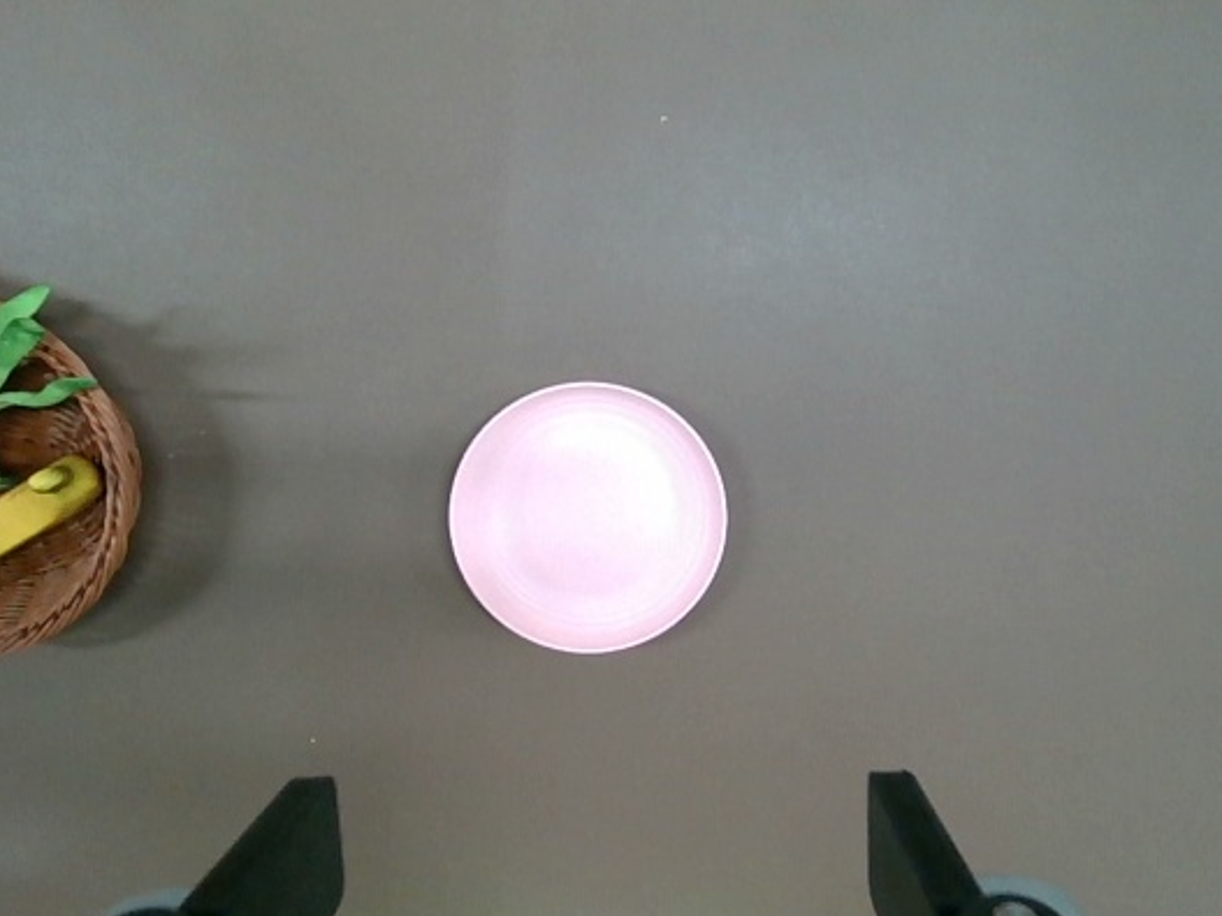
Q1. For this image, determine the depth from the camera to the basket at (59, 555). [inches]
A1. 24.7 inches

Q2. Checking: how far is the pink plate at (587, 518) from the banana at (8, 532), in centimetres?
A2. 38.3 centimetres

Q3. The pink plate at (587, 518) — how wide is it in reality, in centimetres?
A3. 19.8 centimetres

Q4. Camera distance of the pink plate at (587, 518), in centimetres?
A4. 65.2 centimetres

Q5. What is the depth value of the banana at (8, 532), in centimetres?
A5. 58.7 centimetres

